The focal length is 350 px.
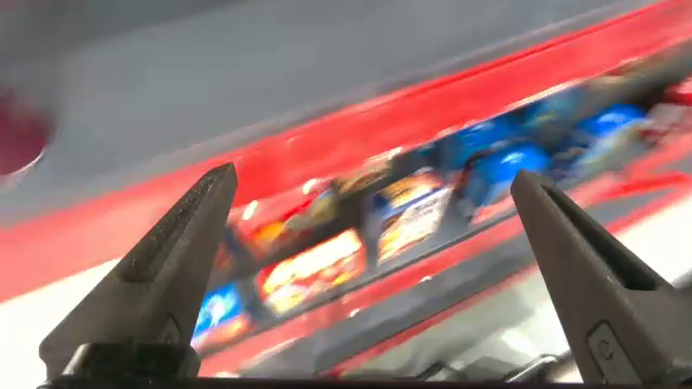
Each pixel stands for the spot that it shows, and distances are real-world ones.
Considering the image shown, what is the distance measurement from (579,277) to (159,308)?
3.90 inches

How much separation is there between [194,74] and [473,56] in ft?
0.60

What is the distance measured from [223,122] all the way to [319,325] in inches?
16.88

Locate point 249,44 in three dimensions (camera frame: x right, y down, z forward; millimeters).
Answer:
(-65, -104, 238)

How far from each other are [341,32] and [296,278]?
1.030 ft

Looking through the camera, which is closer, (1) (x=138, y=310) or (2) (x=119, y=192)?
(1) (x=138, y=310)

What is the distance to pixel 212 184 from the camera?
109 millimetres

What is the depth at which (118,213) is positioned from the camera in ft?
0.61

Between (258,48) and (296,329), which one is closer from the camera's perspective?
(258,48)

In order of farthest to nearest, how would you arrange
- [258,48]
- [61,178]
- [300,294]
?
[300,294] → [258,48] → [61,178]

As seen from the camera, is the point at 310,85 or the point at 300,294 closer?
the point at 310,85

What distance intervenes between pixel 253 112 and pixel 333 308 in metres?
0.40

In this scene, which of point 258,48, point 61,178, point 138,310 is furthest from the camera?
point 258,48

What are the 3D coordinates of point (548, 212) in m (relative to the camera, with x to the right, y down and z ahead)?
(0.059, 0.004, 0.101)

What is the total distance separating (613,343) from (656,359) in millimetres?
11

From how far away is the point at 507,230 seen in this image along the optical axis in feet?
2.14

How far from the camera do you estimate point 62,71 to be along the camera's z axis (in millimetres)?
226

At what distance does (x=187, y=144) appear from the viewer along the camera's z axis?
0.636 feet

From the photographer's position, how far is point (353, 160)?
9.14 inches

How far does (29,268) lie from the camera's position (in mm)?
183

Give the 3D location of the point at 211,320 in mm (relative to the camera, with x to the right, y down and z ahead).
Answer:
(-166, 151, 434)

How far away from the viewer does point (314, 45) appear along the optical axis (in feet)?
0.78

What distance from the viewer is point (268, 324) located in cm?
49.9
